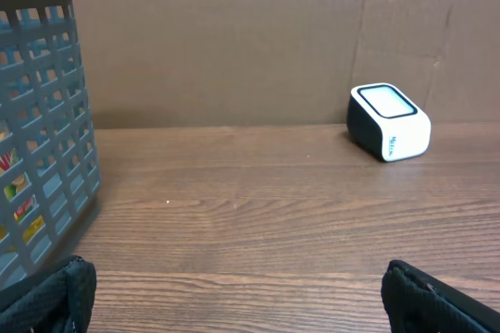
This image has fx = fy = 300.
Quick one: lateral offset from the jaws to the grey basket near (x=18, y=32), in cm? 16.5cm to the left.
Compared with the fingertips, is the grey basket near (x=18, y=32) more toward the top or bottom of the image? Top.
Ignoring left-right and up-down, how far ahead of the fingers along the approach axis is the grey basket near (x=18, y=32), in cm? 17.8cm.
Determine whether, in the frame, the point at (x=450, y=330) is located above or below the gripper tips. Below.
